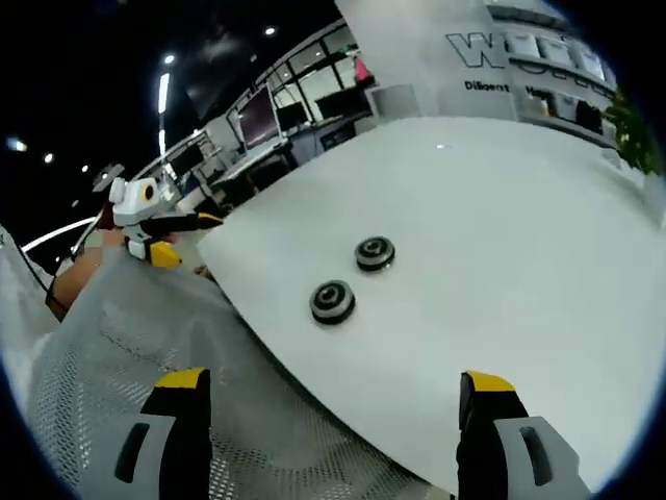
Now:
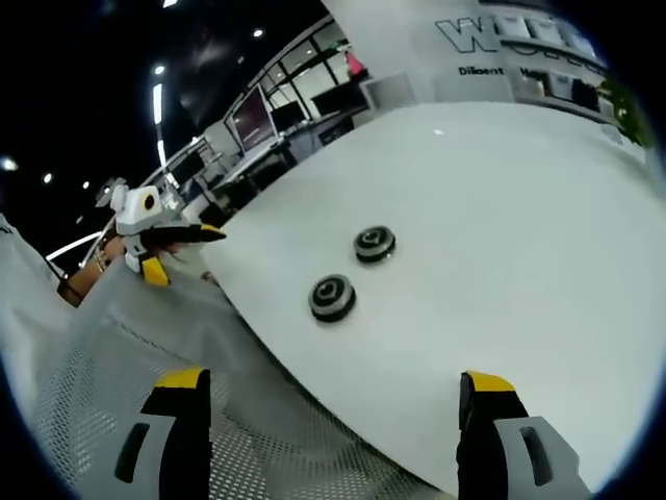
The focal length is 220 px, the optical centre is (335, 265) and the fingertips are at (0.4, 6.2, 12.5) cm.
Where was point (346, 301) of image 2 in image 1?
[346, 306]
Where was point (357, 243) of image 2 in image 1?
[358, 251]
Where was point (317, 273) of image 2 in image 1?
[318, 278]
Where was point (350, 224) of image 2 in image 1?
[349, 231]
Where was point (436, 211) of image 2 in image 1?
[435, 224]
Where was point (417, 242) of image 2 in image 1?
[417, 251]
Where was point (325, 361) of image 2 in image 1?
[325, 363]
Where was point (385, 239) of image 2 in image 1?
[386, 249]
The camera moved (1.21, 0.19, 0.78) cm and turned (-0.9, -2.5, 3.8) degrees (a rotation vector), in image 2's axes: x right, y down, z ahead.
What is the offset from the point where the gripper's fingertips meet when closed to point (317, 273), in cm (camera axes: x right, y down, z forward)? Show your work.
Match in image 1: (318, 278)
Lens distortion: small
With the camera's turn undone = (318, 278) rotated by (0.9, 2.5, -3.8) degrees = (328, 275)
Shift in x = 328 - 317 = 11 px
Pixels from centre = 328 - 335 = -7 px
Depth = (focal length * move right - pixels from centre * move ahead) / shift = (220 * 1.21 - (-7) * 0.78) / 11 = (266.2 - (-5.46)) / 11 = 271.66 / 11 = 24.7 cm
Right of the camera = (x - centre x) * depth / focal length = (317 - 335) * 24.7 / 220 = -2.0 cm
Down from the camera = (y - centre y) * depth / focal length = (273 - 265) * 24.7 / 220 = 0.9 cm
From the fingertips = (right, down, depth) - fingertips = (-2.0, 0.9, 24.7) - (0.4, 6.2, 12.5) = (-2.4, -5.3, 12.2) cm
Would closing now pinch that exact spot? no
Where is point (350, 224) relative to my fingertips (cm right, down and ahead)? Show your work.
Match in image 1: (349, 231)
Lens distortion: small
With the camera's turn undone = (349, 231) rotated by (0.9, 2.5, -3.8) degrees = (356, 226)
Shift in x = 356 - 350 = 6 px, too small to triangulate
Depth by eye: about 29.0 cm
Right of the camera = (x - centre x) * depth / focal length = (350 - 335) * 29.0 / 220 = 2.0 cm
Down from the camera = (y - centre y) * depth / focal length = (224 - 265) * 29.0 / 220 = -5.4 cm
From the fingertips = (right, down, depth) - fingertips = (2.0, -5.4, 29.0) - (0.4, 6.2, 12.5) = (1.6, -11.6, 16.5) cm
Would closing now pinch that exact spot? no
